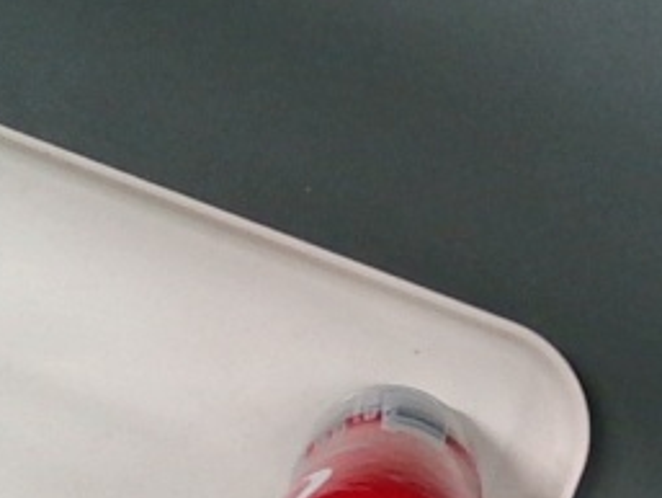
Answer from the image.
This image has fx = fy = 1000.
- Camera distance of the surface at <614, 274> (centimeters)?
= 29.8
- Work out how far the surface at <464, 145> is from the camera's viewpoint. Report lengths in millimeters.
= 308
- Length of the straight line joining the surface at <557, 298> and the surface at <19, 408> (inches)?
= 6.8
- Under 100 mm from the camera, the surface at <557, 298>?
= No
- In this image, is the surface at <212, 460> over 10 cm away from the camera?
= Yes
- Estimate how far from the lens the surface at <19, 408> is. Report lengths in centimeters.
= 31.6
